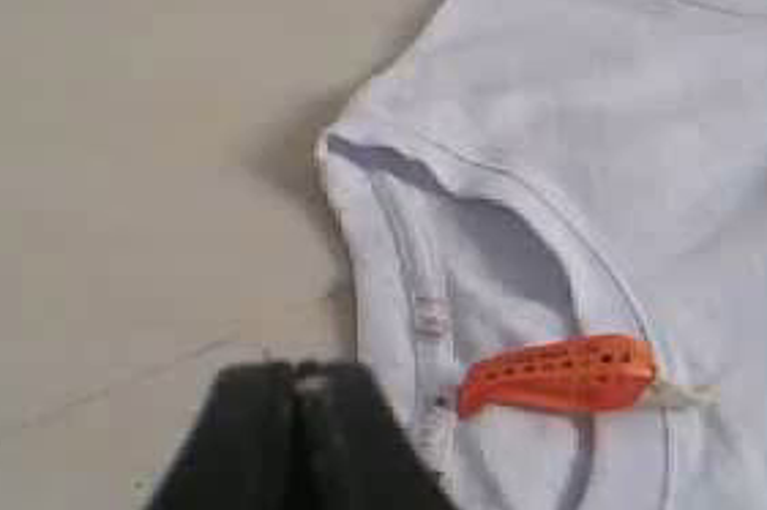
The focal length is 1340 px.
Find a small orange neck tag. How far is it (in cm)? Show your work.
Location: (558, 375)
Edge pixels: (457, 387), (661, 370)
Size in pixels = √((661 - 457)² + (387 - 370)²) = 205 px
Physical size ≈ 5.1 cm
Distance = focal length · physical size / size in pixels = 1340 · 5.1 / 205 = 33.3 cm
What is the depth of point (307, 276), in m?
0.385
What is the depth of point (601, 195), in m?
0.421
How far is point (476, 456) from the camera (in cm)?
32.9
